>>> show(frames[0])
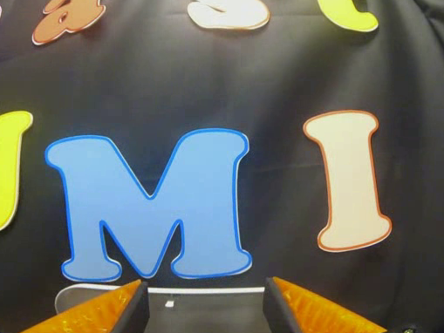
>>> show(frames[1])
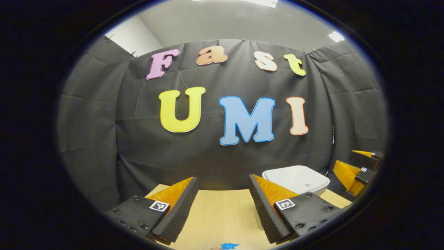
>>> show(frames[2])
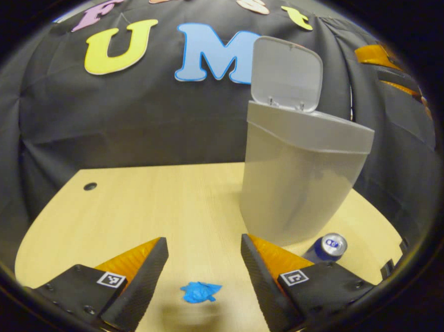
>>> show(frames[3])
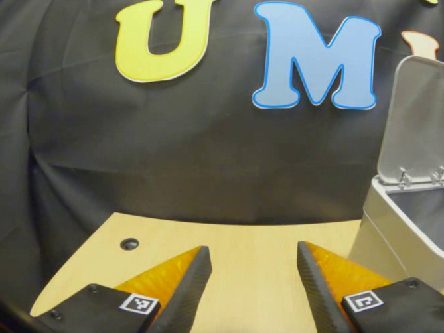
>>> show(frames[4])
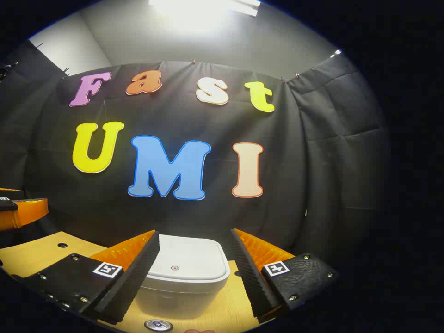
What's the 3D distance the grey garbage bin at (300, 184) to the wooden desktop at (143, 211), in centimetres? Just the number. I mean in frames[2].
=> 38.2
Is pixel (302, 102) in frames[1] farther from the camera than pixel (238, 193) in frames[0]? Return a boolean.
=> true
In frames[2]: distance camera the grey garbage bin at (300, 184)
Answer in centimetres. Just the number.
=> 20.8
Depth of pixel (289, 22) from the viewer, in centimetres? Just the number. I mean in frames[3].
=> 41.4
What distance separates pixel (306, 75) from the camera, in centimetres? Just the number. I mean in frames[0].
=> 49.4
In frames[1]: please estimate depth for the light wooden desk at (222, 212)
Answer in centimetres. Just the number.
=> 44.4
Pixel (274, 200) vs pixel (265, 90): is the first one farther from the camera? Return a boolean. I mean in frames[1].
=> false
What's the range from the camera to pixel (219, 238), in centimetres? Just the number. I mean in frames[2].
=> 32.9
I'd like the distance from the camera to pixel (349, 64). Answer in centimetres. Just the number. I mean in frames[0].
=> 50.5
